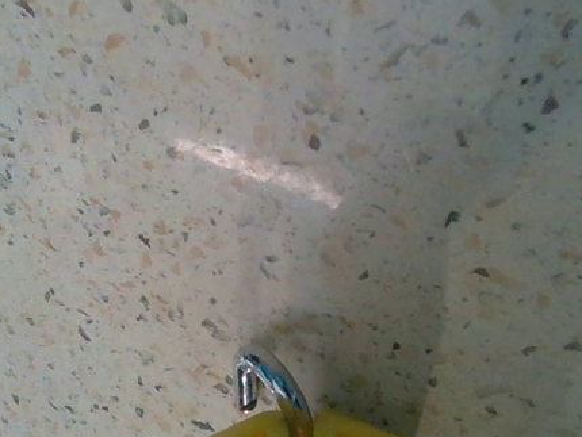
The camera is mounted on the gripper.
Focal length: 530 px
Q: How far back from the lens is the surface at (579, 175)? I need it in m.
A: Roughly 0.064 metres
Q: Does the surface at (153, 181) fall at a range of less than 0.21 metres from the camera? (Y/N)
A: Y
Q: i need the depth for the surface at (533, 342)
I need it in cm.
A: Roughly 7.5 centimetres
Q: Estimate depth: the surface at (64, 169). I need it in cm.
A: Roughly 10.1 centimetres
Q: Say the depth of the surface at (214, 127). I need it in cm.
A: Roughly 8.3 centimetres
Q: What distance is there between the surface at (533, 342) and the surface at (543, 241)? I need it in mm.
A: Roughly 16 millimetres
